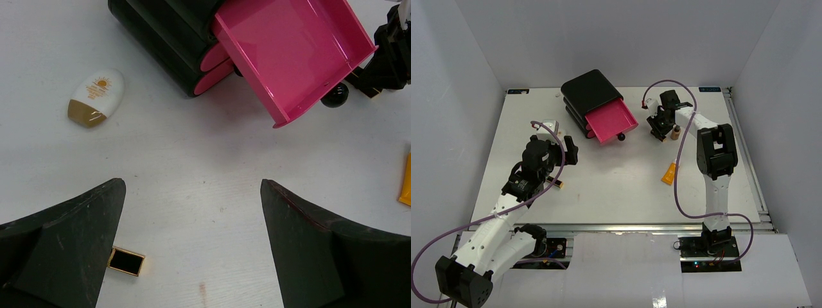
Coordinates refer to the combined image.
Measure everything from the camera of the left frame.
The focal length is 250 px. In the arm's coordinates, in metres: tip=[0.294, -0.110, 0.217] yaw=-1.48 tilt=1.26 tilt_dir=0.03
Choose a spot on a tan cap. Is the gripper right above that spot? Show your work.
Tan cap: pixel (86, 114)
Going straight down, the gripper lands at: (169, 222)
Offset right in the image ≈ -0.120 m
Offset up in the image ≈ 0.135 m
Image right, in the arm's axes = (cos(yaw), sin(yaw)) = (cos(-1.48), sin(-1.48)) = (0.091, -0.996)
Image up, in the arm's axes = (-sin(yaw), cos(yaw)) = (0.996, 0.091)
Move = offset right · image right + offset up · image up = -0.120 · (0.091, -0.996) + 0.135 · (0.996, 0.091) = (0.124, 0.132) m
Target = tip + move = (0.294, -0.110) + (0.124, 0.132) = (0.418, 0.022) m
Distance to move = √(0.124² + 0.132²) = 0.181 m
Lined up (within 0.02 m)? 0.181 ≥ 0.02, so no
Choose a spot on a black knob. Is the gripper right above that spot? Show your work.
Black knob: pixel (335, 96)
Going straight down, the gripper lands at: (169, 222)
Offset right in the image ≈ 0.175 m
Offset up in the image ≈ 0.131 m
Image right, in the arm's axes = (cos(yaw), sin(yaw)) = (cos(-1.48), sin(-1.48)) = (0.091, -0.996)
Image up, in the arm's axes = (-sin(yaw), cos(yaw)) = (0.996, 0.091)
Move = offset right · image right + offset up · image up = 0.175 · (0.091, -0.996) + 0.131 · (0.996, 0.091) = (0.146, -0.162) m
Target = tip + move = (0.294, -0.110) + (0.146, -0.162) = (0.440, -0.272) m
Distance to move = √(0.146² + (-0.162)²) = 0.218 m
Lined up (within 0.02 m)? 0.218 ≥ 0.02, so no
